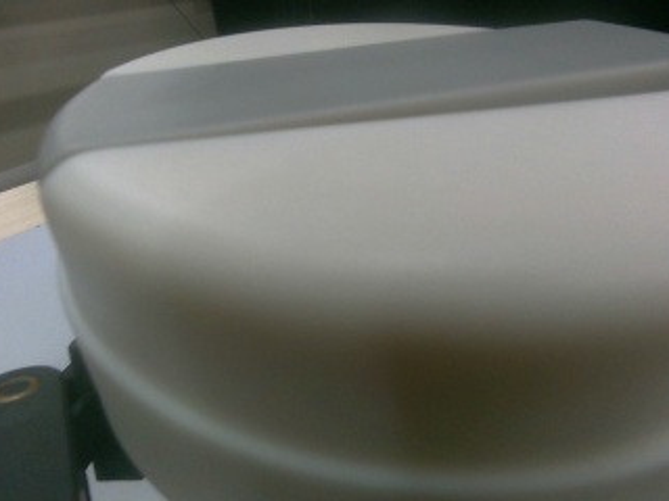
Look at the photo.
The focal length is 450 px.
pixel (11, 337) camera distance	18.0 centimetres
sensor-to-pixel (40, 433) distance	6.0 centimetres
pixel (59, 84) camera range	120.4 centimetres
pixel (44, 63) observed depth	115.9 centimetres
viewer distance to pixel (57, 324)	18.6 centimetres
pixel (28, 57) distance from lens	113.0 centimetres
